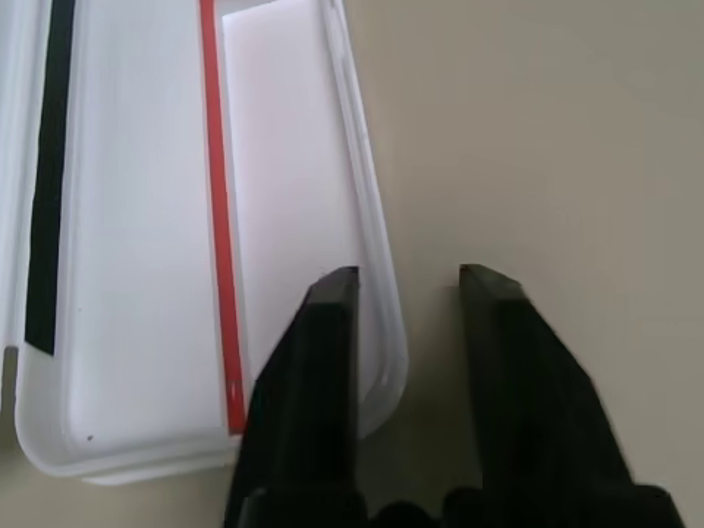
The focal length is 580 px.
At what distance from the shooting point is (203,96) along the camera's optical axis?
0.17 metres

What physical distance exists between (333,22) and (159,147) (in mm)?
60

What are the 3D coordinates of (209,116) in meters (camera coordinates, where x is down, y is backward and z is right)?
(-0.041, -0.163, -0.040)

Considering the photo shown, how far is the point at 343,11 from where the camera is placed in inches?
6.62

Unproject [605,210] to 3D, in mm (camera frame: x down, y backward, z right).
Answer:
(-13, -137, 60)

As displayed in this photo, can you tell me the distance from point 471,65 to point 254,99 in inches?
2.40

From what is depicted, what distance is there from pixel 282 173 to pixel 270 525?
10.5 centimetres

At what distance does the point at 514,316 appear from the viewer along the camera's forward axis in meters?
0.09

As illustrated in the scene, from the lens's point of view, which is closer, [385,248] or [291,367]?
[291,367]

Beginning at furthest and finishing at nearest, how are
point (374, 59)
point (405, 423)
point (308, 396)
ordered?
point (374, 59) → point (405, 423) → point (308, 396)

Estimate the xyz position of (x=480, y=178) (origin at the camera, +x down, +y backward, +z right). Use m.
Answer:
(-0.022, -0.146, 0.033)

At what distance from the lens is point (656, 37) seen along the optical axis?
14.9 centimetres

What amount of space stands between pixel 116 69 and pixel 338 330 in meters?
0.13

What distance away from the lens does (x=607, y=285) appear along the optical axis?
0.428 feet

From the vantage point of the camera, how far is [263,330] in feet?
0.47

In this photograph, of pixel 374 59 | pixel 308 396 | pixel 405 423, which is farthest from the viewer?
pixel 374 59

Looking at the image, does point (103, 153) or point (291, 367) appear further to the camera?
point (103, 153)

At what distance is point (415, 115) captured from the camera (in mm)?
156

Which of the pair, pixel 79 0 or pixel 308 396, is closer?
pixel 308 396

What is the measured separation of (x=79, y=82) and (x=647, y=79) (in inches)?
6.34

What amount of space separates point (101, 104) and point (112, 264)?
53 millimetres

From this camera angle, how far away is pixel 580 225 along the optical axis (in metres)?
0.14

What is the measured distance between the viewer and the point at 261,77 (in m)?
0.17
